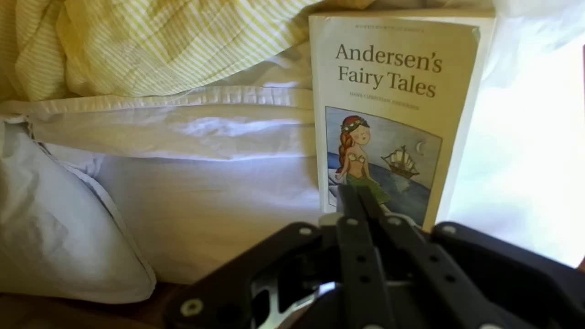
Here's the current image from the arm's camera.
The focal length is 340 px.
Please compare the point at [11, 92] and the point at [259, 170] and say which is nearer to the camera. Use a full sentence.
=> The point at [11, 92] and the point at [259, 170] differ in depth, and the closer of them is the point at [259, 170].
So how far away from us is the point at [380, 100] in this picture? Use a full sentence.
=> The camera sees the point at [380, 100] at a depth of 10.1 in.
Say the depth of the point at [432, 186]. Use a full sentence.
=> In this image, the depth of the point at [432, 186] is roughly 10.5 in.
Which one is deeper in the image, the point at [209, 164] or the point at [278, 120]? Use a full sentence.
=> Of the point at [278, 120] and the point at [209, 164], the more remote from the camera is the point at [209, 164].
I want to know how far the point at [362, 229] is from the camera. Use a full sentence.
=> From the lens, the point at [362, 229] is about 4.8 in away.
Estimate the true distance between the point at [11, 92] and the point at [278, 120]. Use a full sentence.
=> The straight-line distance between the point at [11, 92] and the point at [278, 120] is 18.7 in.
